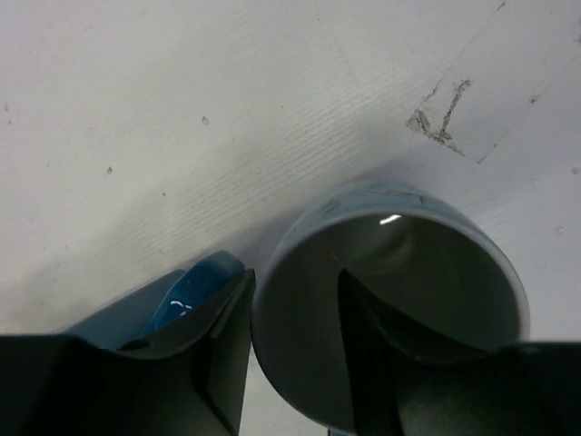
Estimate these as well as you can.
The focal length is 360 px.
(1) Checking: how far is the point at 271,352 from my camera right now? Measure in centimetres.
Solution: 12.1 cm.
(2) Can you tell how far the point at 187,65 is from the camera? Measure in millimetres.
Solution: 198 mm.
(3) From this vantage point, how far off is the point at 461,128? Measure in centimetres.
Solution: 17.9 cm.
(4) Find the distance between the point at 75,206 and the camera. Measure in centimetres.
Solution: 23.6 cm.
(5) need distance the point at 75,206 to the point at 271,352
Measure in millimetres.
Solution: 189 mm.
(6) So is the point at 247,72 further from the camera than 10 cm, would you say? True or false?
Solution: True.
